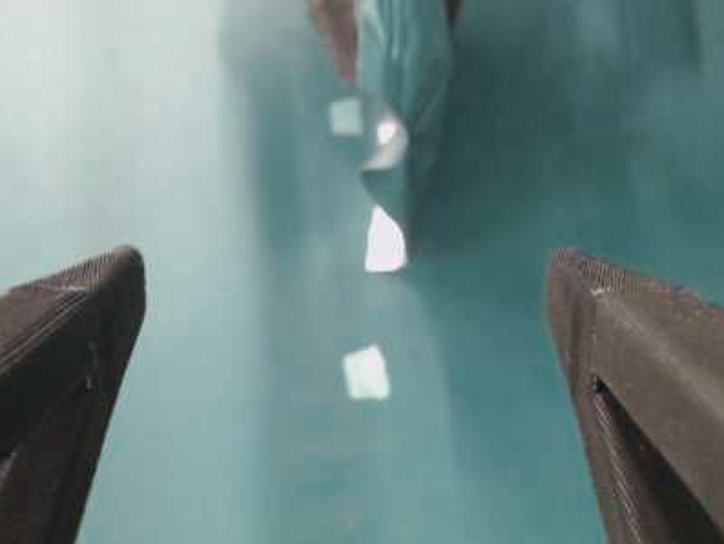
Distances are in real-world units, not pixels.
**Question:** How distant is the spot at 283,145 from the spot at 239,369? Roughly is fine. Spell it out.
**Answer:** five centimetres

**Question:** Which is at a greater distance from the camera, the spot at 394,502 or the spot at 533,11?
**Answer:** the spot at 533,11

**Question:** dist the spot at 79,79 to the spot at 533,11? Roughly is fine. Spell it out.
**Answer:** ten centimetres

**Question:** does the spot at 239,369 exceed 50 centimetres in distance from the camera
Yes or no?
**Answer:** no

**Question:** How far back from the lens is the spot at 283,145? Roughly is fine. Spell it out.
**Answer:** twenty-five centimetres

